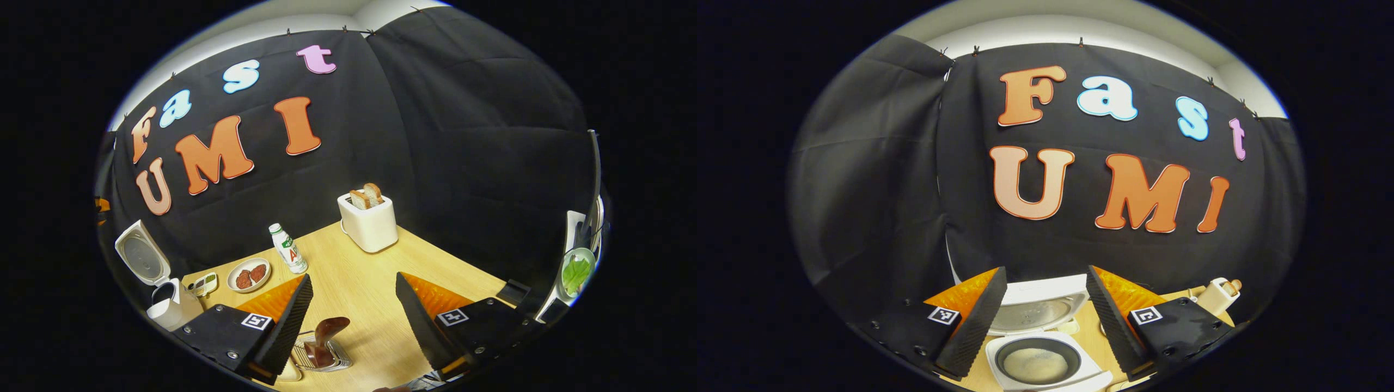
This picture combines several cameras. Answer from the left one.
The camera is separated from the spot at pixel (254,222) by 71.4 centimeters.
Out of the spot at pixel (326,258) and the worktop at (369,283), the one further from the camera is the spot at pixel (326,258).
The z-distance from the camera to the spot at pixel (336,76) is 64.9 centimeters.
